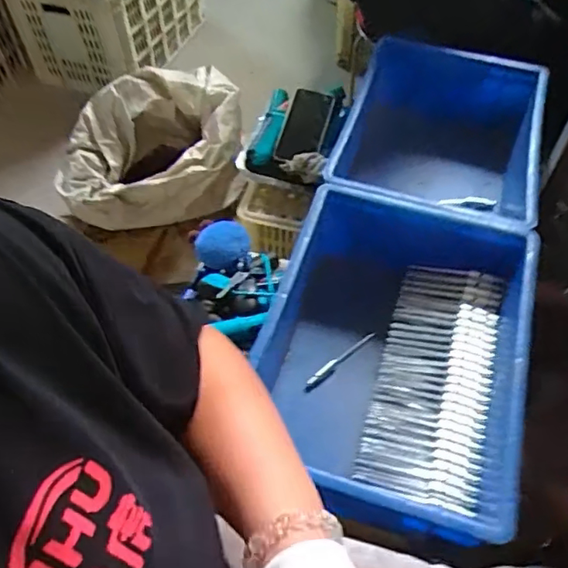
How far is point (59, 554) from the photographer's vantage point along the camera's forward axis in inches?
8.60

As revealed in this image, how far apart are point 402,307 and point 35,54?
1227mm

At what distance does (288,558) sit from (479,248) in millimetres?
556

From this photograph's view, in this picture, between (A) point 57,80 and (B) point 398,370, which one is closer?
(B) point 398,370

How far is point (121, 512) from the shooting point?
0.246 metres

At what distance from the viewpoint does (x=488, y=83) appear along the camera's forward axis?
93.2cm

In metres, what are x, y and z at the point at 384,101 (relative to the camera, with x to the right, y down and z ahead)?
(0.170, -0.309, 0.939)

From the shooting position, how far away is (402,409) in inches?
26.83

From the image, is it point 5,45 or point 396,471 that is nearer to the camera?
point 396,471

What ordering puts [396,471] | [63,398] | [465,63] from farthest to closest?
[465,63] > [396,471] > [63,398]

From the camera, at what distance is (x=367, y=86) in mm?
901

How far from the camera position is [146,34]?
137.4 cm

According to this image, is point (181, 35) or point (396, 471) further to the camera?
point (181, 35)

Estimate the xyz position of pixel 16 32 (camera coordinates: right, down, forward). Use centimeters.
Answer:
(-68.2, -64.3, 141.1)

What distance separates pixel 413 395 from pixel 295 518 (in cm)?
41.3

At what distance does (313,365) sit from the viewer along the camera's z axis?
2.444 ft

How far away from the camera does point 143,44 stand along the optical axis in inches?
55.12

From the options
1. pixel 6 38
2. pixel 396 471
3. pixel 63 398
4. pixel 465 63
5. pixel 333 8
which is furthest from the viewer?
pixel 333 8

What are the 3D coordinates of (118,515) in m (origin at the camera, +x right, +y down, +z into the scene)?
(-0.073, 0.103, 0.245)

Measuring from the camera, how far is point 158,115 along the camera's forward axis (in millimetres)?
1154

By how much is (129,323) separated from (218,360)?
4.24 inches

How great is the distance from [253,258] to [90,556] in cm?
61.4

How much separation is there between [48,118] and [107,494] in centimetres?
150.8
